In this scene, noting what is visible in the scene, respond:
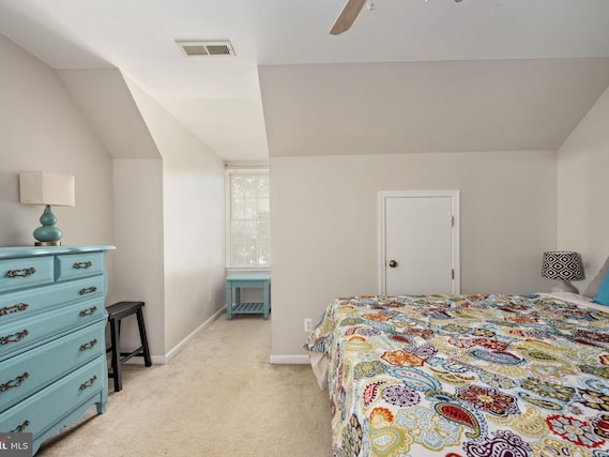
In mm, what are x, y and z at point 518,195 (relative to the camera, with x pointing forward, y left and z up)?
(2912, -2059, 319)

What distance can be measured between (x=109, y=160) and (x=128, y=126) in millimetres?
480

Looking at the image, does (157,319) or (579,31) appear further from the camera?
(157,319)

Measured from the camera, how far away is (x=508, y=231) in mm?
2927

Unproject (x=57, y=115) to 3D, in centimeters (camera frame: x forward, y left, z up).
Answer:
(233, 194, 89)

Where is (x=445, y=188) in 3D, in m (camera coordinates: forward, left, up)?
(2.93, -1.37, 0.39)

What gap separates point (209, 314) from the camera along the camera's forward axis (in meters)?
4.24

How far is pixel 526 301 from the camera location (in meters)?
2.15

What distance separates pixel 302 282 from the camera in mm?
2963

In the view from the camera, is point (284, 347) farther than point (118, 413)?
Yes

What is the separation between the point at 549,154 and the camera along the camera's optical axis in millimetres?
2900

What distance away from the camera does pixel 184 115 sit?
10.4ft

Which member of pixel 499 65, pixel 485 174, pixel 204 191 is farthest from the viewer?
pixel 204 191

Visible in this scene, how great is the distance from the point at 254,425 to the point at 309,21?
8.48 ft

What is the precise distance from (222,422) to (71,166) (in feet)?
7.59

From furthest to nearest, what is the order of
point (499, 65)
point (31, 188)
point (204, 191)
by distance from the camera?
point (204, 191), point (499, 65), point (31, 188)

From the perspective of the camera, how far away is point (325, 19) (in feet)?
5.85

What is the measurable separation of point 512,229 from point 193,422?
10.5 feet

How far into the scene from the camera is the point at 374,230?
2958 mm

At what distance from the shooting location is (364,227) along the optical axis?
2961 millimetres

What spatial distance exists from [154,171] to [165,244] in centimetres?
73

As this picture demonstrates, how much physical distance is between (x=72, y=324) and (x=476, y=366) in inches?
86.8

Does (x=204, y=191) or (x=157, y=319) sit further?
(x=204, y=191)
